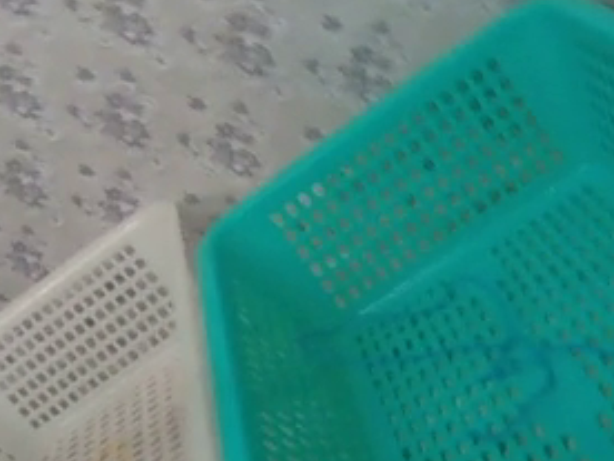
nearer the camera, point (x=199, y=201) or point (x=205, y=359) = Point (x=205, y=359)
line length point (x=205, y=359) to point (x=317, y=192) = 14.6 cm
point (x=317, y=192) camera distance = 55.1 cm
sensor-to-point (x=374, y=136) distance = 54.3 cm
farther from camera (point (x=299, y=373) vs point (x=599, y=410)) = Point (x=299, y=373)
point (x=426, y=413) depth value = 48.1 cm
